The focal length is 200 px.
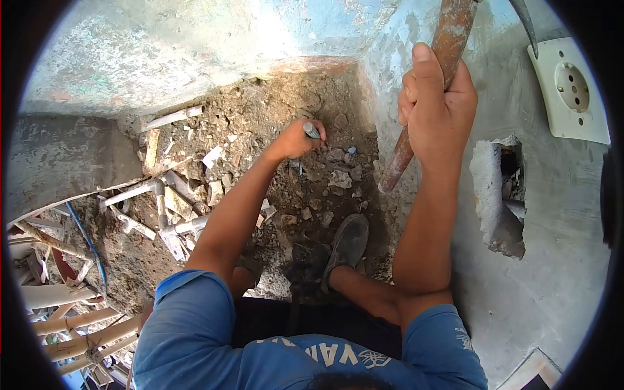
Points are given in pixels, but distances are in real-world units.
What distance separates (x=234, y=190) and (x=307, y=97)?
32.7cm

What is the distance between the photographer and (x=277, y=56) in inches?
13.79

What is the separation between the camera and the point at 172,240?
0.608 m

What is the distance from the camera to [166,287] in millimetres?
190

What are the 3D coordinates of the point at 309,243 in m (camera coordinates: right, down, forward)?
(-0.007, 0.128, 0.571)

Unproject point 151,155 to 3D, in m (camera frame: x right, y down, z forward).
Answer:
(-0.555, -0.149, 0.513)

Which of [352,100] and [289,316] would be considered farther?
[352,100]

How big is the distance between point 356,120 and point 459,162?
0.415m

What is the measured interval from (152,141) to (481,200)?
850mm

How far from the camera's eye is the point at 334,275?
1.757 ft

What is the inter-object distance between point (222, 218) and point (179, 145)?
1.360 ft

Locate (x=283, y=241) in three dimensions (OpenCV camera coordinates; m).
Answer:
(-0.087, 0.132, 0.612)

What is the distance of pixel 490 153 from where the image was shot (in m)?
0.178

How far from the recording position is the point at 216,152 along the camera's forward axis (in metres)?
0.540

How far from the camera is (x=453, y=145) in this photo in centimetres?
12.9

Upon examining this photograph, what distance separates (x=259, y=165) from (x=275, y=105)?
0.793 ft

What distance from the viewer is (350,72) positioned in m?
0.449

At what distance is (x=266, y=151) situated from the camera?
362mm

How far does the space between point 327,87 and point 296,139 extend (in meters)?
0.235
